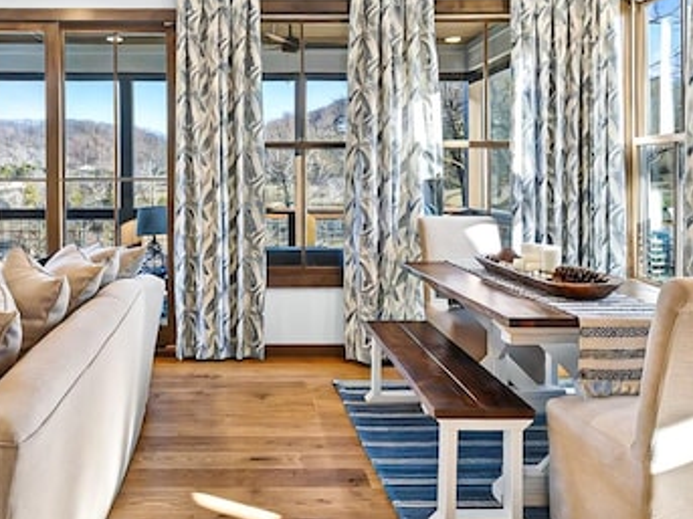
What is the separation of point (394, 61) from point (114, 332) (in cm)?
318

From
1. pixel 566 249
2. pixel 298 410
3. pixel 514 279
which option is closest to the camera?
pixel 514 279

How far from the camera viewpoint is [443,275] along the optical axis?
3.87 metres

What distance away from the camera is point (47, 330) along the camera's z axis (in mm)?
2609

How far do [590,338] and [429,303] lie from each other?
2.38 meters

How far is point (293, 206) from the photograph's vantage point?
579 cm

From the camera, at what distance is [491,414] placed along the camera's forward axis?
2.84 m

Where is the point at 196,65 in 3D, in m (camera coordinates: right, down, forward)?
(-0.98, -1.28, 5.40)

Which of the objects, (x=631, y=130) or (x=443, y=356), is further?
(x=631, y=130)

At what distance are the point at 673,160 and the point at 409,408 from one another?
2086mm

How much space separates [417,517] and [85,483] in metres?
1.19

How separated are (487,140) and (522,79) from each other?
51 cm

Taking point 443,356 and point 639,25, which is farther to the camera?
point 639,25

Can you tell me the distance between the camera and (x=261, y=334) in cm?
564

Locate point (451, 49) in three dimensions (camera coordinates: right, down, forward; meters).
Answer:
(0.74, -1.48, 5.71)

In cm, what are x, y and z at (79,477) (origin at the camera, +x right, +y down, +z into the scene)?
(-72, 59, 236)

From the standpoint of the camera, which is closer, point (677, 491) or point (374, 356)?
point (677, 491)

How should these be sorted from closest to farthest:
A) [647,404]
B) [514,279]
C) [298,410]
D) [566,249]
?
[647,404], [514,279], [298,410], [566,249]

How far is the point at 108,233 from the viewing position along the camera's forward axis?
226 inches

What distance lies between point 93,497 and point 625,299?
1.94m

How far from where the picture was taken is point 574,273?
3204 millimetres

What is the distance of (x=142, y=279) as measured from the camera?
13.4 ft

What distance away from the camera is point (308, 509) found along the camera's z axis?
3.15 m
